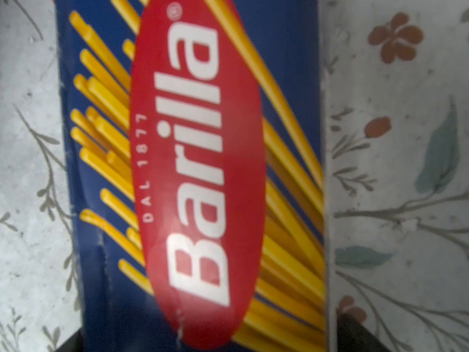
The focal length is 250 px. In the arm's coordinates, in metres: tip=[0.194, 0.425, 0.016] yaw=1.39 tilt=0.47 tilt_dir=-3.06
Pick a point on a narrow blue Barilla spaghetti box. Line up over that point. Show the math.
Narrow blue Barilla spaghetti box: at (195, 160)
Where the gripper would land: (222, 320)
Offset right in the picture ~ -0.002 m
Offset up in the picture ~ 0.057 m
Picture right, in the arm's axes = (cos(yaw), sin(yaw)) = (cos(1.39), sin(1.39)) = (0.180, 0.984)
Picture up, in the arm's axes = (-sin(yaw), cos(yaw)) = (-0.984, 0.180)
Move = offset right * picture right + offset up * picture up = -0.002 * (0.180, 0.984) + 0.057 * (-0.984, 0.180) = (-0.056, 0.008) m
Target = tip + move = (0.194, 0.425) + (-0.056, 0.008) = (0.138, 0.433) m
Length of the move = sqrt((-0.056)**2 + 0.008**2) = 0.057 m
Lined up to begin with (within 0.02 m)? 0.057 >= 0.02, so no
